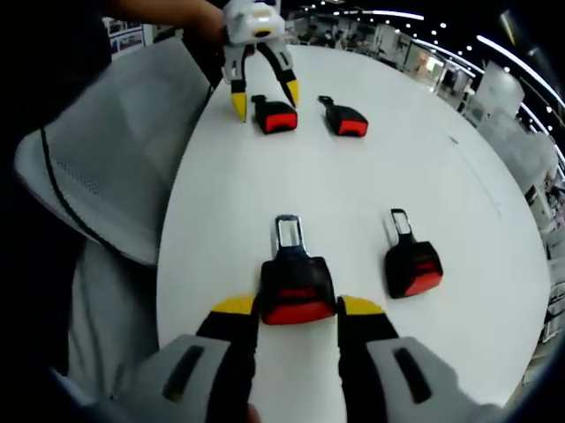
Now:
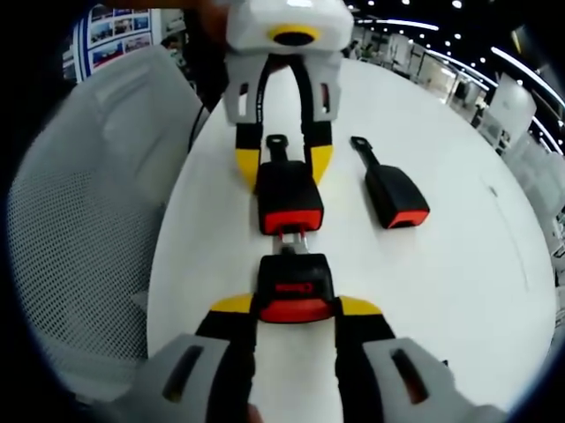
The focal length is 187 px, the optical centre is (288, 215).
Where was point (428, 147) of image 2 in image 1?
[386, 105]
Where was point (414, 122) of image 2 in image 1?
[379, 91]
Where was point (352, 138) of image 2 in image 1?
[319, 97]
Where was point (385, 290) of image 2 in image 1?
[339, 163]
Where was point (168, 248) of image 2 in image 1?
[194, 149]
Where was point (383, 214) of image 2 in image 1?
[335, 126]
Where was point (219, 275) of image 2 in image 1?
[230, 155]
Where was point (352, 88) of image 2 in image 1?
[328, 70]
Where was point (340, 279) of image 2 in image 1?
[306, 154]
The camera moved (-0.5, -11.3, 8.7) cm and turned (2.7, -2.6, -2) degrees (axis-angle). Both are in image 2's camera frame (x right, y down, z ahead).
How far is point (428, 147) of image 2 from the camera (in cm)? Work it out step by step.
Same point in image 1: (386, 105)
Lens distortion: too large to triangulate
Depth by eye: about 27.2 cm
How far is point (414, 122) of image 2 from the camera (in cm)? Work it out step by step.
Same point in image 1: (379, 91)
Lens distortion: too large to triangulate
Depth by eye: about 34.0 cm
